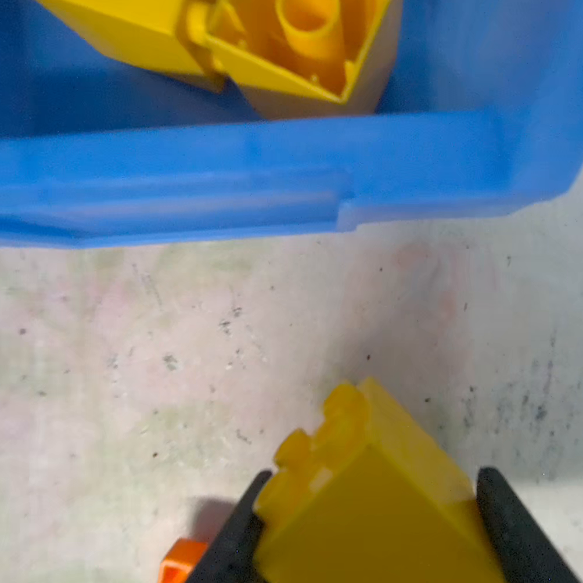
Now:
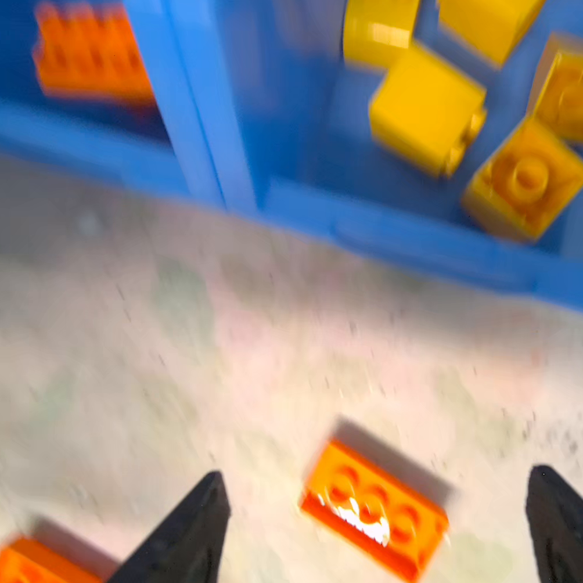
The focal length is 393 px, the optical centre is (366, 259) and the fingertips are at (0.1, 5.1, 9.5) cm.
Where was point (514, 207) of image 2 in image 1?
[294, 67]
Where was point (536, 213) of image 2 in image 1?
[341, 65]
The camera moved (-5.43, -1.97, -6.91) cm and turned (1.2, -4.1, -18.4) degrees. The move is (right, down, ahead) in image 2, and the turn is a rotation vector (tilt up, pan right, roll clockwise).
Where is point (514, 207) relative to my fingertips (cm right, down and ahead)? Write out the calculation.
Match in image 1: (294, 67)
Lens distortion: small
Without the rotation = (294, 67) rotated by (-1.2, 4.1, 18.4) degrees = (385, 70)
Shift in y = 70 - 207 = -137 px
Pixels from centre = 70 - 259 = -189 px
Depth = (focal length * move down - pixels from centre * move ahead) / shift = (393 * (-1.97) - (-189) * (-6.91)) / (-137) = (-774.21 - 1305.99) / (-137) = -2080.2 / (-137) = 15.2 cm
Right of the camera = (x - centre x) * depth / focal length = (514 - 366) * 15.2 / 393 = 5.7 cm
Down from the camera = (y - centre y) * depth / focal length = (207 - 259) * 15.2 / 393 = -2.0 cm
From the fingertips = (right, down, depth) - fingertips = (5.7, -2.0, 15.2) - (0.1, 5.1, 9.5) = (5.6, -7.1, 5.7) cm
If I closed now, would that point be between the fingertips? no
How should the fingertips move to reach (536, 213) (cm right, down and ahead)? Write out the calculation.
Match in image 1: (341, 65)
Lens distortion: small
Without the rotation = (341, 65) rotated by (-1.2, 4.1, 18.4) degrees = (430, 81)
Shift in y = 81 - 213 = -132 px
Pixels from centre = 81 - 259 = -178 px
Depth = (focal length * move down - pixels from centre * move ahead) / shift = (393 * (-1.97) - (-178) * (-6.91)) / (-132) = (-774.21 - 1229.98) / (-132) = -2004.19 / (-132) = 15.2 cm
Right of the camera = (x - centre x) * depth / focal length = (536 - 366) * 15.2 / 393 = 6.6 cm
Down from the camera = (y - centre y) * depth / focal length = (213 - 259) * 15.2 / 393 = -1.8 cm
From the fingertips = (right, down, depth) - fingertips = (6.6, -1.8, 15.2) - (0.1, 5.1, 9.5) = (6.5, -6.9, 5.7) cm
If I closed now, would that point be between the fingertips? no
